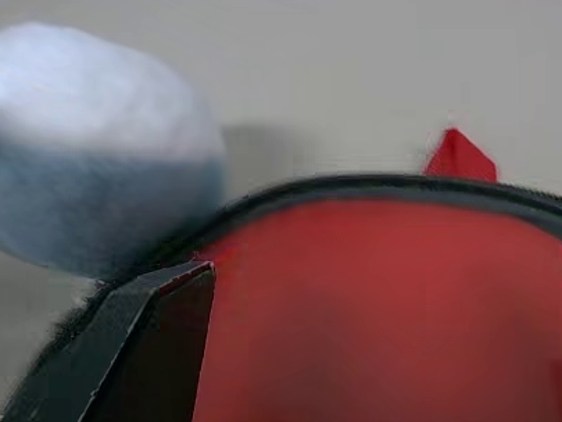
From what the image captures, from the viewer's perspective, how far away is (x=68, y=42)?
0.445 ft

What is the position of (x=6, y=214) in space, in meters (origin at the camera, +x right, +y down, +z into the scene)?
(-0.062, 0.001, 0.128)

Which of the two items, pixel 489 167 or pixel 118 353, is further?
pixel 489 167

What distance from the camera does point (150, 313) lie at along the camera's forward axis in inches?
2.92

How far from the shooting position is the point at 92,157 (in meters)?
0.13

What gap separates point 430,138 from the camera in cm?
17.9

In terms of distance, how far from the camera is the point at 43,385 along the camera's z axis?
64 mm

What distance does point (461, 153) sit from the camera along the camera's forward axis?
16.5cm

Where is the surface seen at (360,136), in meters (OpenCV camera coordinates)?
(0.028, -0.026, 0.190)

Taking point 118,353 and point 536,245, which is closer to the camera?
point 118,353

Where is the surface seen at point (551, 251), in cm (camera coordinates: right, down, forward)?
(6.4, 1.0, 12.3)

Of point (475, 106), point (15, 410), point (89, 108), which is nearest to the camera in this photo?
point (15, 410)

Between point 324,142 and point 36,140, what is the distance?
98 mm

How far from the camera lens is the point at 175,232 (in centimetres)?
14.4

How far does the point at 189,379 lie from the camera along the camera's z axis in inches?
3.46

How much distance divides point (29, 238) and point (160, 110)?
42 millimetres

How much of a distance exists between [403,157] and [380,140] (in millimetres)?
12

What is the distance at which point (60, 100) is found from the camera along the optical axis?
0.405 feet

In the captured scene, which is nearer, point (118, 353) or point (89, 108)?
point (118, 353)

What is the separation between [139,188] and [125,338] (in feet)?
0.22

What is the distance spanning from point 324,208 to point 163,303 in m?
0.08

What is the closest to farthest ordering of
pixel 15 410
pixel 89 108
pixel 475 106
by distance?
pixel 15 410 → pixel 89 108 → pixel 475 106

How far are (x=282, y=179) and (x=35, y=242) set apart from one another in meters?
0.08
